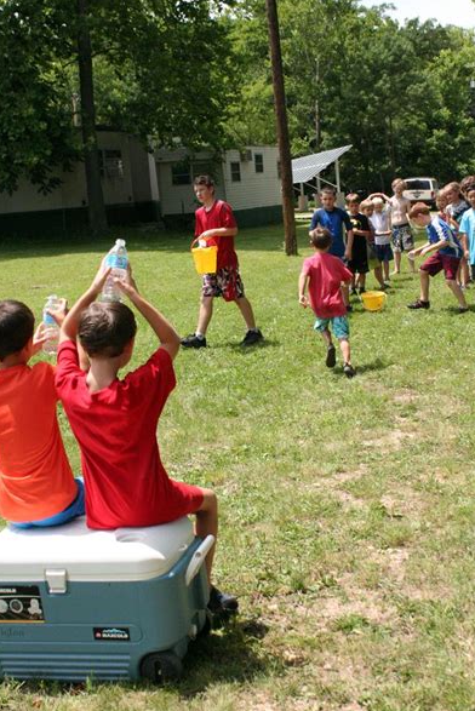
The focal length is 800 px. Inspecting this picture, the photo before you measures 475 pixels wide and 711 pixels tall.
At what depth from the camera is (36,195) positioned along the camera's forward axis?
33673 mm

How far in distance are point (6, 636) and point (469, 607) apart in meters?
1.93

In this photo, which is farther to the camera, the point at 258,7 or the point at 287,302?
the point at 258,7

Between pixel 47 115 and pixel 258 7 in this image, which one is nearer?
pixel 47 115

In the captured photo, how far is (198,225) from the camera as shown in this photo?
29.7 feet

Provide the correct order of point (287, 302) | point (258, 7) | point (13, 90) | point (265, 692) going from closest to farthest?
point (265, 692) → point (287, 302) → point (13, 90) → point (258, 7)

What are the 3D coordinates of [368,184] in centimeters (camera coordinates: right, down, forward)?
(913, -1186, 5489)

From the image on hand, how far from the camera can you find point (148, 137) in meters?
35.6

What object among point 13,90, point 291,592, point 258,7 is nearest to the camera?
point 291,592

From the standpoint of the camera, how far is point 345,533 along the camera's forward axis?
434 cm

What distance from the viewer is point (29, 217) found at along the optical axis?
33.5 m

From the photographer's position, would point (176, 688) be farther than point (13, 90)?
No

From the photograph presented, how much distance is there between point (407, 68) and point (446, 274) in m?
46.6

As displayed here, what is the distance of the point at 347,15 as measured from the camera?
169ft

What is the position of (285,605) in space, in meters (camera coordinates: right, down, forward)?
(0.22, 1.15, 3.70)

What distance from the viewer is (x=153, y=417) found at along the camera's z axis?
3.22 metres

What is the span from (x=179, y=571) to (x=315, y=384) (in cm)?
458

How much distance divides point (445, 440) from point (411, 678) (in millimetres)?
2856

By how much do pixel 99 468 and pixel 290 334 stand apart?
6671 millimetres

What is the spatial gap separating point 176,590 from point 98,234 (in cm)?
2921

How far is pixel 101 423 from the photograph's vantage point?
316cm

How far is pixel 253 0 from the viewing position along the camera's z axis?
51928 millimetres

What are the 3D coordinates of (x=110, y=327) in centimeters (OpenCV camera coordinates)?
(-49, -11, 310)
